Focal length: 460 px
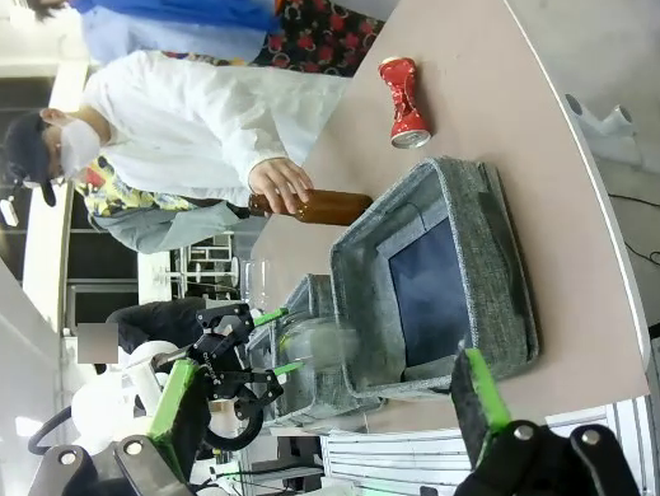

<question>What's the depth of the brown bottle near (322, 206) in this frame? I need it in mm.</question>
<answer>Seen from the camera, the brown bottle near (322, 206) lies at a depth of 692 millimetres.</answer>
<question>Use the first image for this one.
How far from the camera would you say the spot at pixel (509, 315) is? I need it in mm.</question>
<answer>The camera is separated from the spot at pixel (509, 315) by 402 millimetres.</answer>
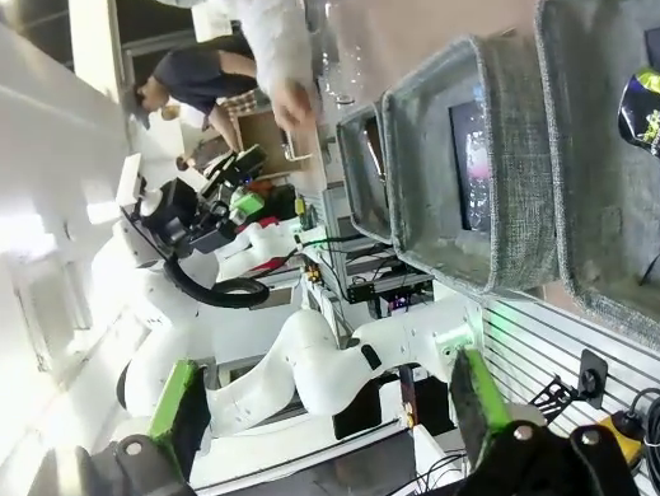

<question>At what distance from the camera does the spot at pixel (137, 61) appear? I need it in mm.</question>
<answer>The camera sees the spot at pixel (137, 61) at a depth of 4993 millimetres.</answer>
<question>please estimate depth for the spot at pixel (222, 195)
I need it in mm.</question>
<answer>In camera coordinates, the spot at pixel (222, 195) has a depth of 586 millimetres.</answer>
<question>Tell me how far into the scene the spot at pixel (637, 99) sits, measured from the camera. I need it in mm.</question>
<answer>The range from the camera to the spot at pixel (637, 99) is 230 millimetres.</answer>
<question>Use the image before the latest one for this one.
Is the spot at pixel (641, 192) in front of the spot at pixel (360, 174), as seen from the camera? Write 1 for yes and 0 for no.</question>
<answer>0</answer>
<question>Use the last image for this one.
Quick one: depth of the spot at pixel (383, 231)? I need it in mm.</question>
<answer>In camera coordinates, the spot at pixel (383, 231) has a depth of 802 millimetres.</answer>
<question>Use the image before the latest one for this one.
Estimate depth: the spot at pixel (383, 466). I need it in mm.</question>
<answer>The distance between the lens and the spot at pixel (383, 466) is 953 millimetres.</answer>
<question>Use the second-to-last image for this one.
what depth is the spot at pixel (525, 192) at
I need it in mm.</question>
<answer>Relative to the camera, the spot at pixel (525, 192) sits at a depth of 431 millimetres.</answer>
